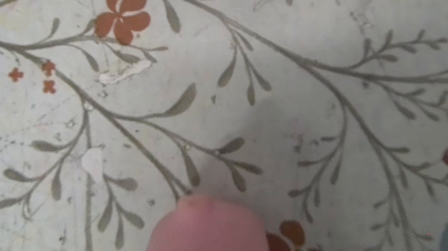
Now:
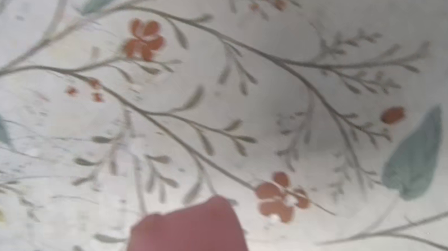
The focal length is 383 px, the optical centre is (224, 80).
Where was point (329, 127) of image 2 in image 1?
[367, 162]
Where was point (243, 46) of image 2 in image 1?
[256, 37]
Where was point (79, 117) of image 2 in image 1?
[19, 111]
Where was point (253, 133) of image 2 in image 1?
[258, 160]
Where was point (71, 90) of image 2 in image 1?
[15, 73]
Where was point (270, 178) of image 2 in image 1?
[277, 229]
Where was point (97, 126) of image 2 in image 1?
[43, 127]
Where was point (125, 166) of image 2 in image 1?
[73, 188]
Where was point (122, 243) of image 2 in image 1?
out of view
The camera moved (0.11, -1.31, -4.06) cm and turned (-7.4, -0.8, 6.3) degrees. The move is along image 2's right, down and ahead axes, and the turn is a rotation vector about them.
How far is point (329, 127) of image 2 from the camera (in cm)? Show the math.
Same point in image 1: (367, 162)
Lens distortion: small, but non-square pixels can throw off triangulation
Estimated depth ≈ 13.9 cm
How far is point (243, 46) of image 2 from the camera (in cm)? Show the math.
Same point in image 1: (256, 37)
Lens distortion: small
Without the rotation = (256, 37) rotated by (7.4, 0.8, -6.3) degrees = (254, -18)
Shift in y = -18 − 46 = -64 px
Pixels from centre = -18 − 80 = -98 px
Depth = (focal length × move down − pixels from centre × move ahead) ÷ shift = (383 × (-1.31) − (-98) × (-4.06)) ÷ (-64) = (-501.73 − 397.88) ÷ (-64) = -899.61 ÷ (-64) = 14.1 cm
